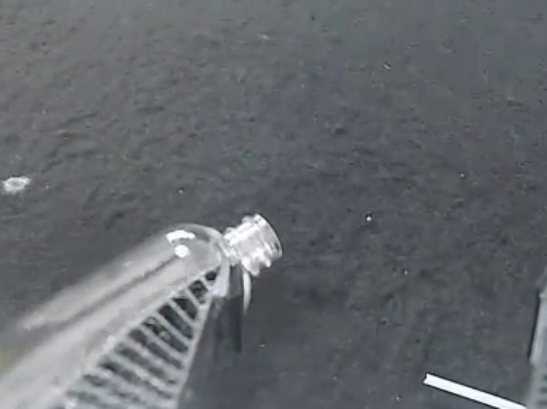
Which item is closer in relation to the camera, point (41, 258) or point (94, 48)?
point (41, 258)

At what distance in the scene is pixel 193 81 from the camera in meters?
0.31

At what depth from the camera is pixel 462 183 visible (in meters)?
0.26

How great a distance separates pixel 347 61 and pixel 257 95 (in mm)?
48

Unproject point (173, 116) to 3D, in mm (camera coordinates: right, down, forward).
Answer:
(-47, -41, 300)

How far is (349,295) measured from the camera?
0.24 meters

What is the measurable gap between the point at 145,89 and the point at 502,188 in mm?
172

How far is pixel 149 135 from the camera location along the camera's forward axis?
29.6 centimetres

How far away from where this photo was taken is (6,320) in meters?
0.25

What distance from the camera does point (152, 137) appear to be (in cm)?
29.4

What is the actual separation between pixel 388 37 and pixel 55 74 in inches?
6.63

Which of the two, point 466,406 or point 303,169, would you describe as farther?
point 303,169

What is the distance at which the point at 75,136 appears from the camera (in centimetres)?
29.9

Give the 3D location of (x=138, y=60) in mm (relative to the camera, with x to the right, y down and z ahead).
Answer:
(-69, -74, 325)

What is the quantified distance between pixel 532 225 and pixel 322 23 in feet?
0.49

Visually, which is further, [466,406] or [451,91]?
[451,91]

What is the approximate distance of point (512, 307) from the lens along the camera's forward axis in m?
0.23

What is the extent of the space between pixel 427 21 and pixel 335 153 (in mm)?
96

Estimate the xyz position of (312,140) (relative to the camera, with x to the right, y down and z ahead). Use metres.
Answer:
(0.017, -0.028, 0.284)

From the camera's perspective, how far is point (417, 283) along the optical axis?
24.2 centimetres
